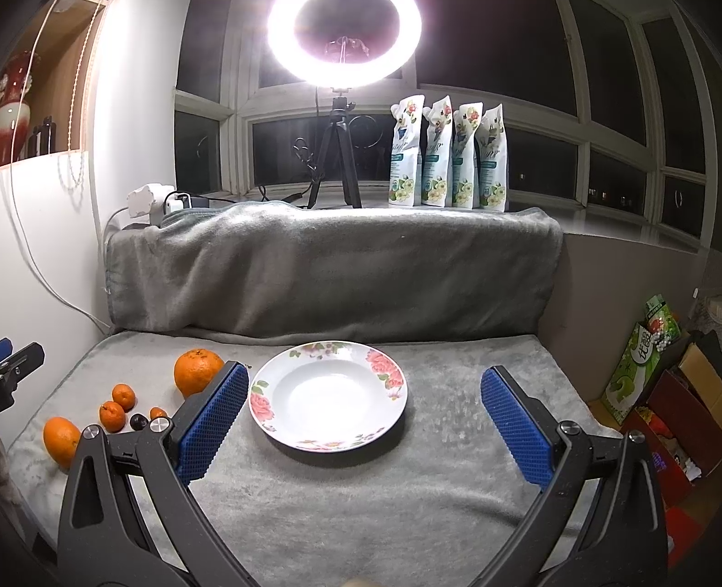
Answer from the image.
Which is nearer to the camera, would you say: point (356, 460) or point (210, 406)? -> Point (210, 406).
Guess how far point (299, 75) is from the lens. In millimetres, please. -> 363 millimeters.
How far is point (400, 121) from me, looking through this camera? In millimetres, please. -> 488 millimeters.
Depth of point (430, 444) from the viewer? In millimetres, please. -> 257 millimeters.
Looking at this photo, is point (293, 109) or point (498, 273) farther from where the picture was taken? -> Point (293, 109).
